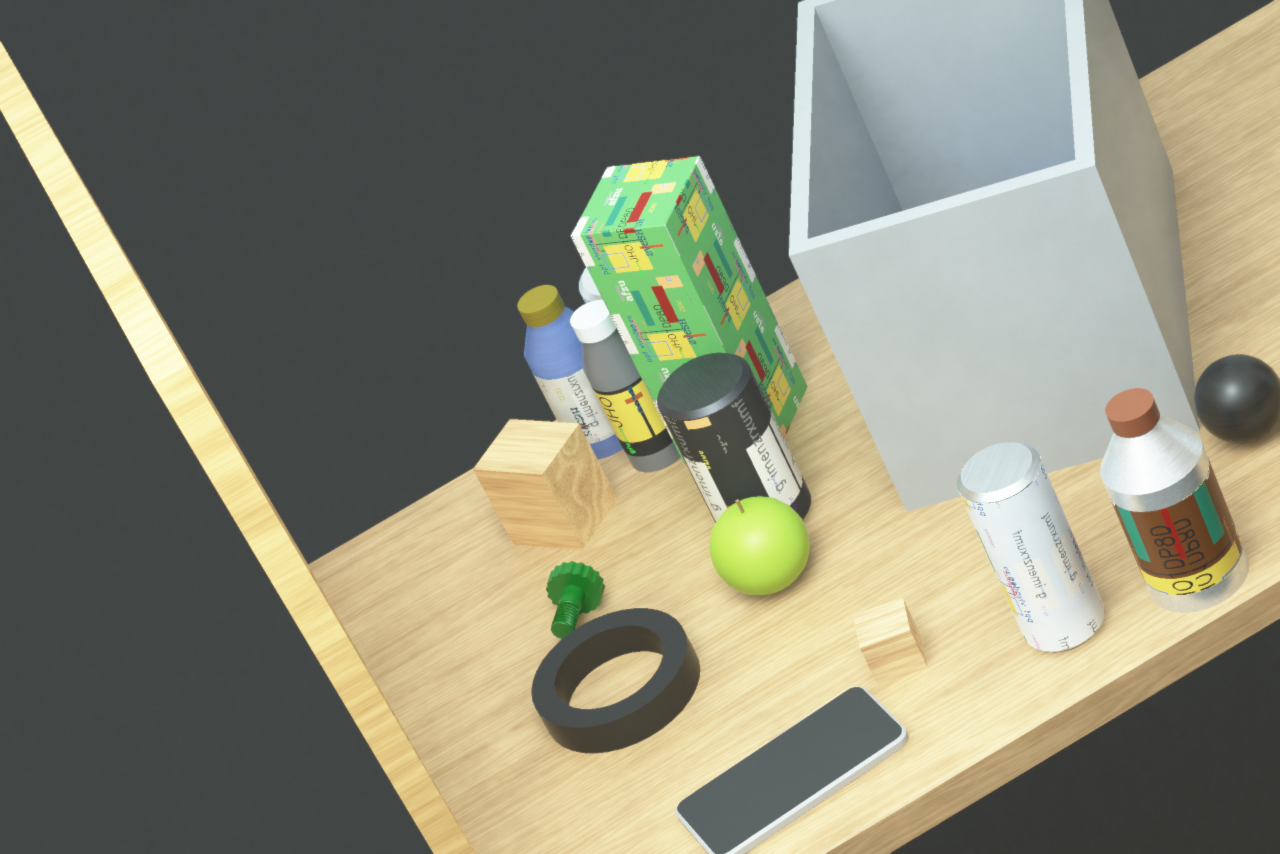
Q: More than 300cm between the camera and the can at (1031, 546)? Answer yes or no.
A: No
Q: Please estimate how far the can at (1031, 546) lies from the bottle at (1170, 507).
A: Straight line: 9cm.
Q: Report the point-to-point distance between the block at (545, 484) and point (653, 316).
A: The distance is about 14cm.
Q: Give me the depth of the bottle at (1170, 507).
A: About 224cm.
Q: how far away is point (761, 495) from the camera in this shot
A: Roughly 248cm from the viewpoint.
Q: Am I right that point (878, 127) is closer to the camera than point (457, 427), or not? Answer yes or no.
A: Yes
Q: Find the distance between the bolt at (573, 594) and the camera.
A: That's 251cm.
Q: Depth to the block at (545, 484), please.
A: About 255cm from the camera.
